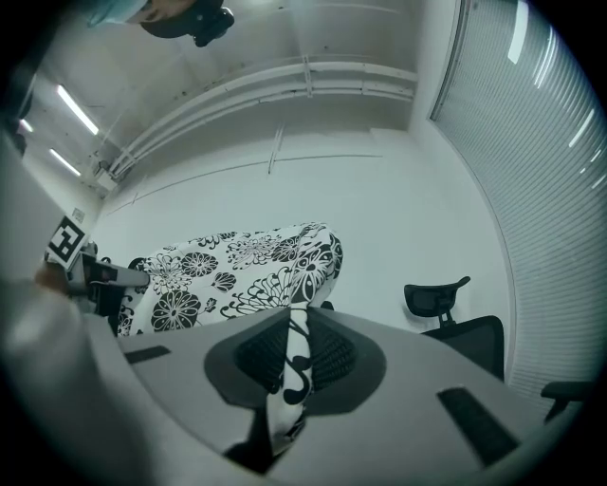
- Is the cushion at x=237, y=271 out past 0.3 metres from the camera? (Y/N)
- N
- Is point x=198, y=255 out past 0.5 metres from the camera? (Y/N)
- N
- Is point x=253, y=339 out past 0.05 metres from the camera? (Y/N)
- Y
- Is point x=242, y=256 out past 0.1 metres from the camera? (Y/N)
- Y
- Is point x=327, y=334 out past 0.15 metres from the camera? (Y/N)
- N
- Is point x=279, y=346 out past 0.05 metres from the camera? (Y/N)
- Y
